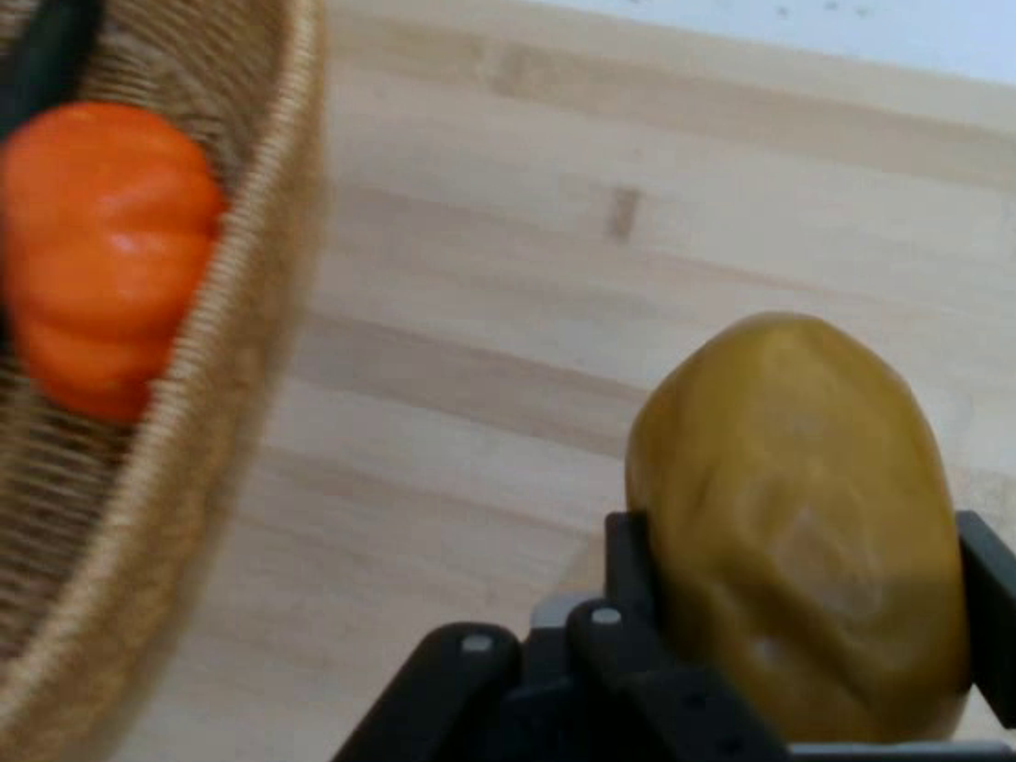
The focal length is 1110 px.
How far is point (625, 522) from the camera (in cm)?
17.8
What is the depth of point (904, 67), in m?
0.379
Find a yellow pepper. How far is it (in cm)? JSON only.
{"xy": [785, 478], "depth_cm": 15.8}
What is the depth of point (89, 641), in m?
0.247
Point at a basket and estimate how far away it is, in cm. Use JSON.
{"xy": [214, 19], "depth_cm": 38.3}
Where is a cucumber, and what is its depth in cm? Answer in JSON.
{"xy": [46, 61], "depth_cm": 36.5}
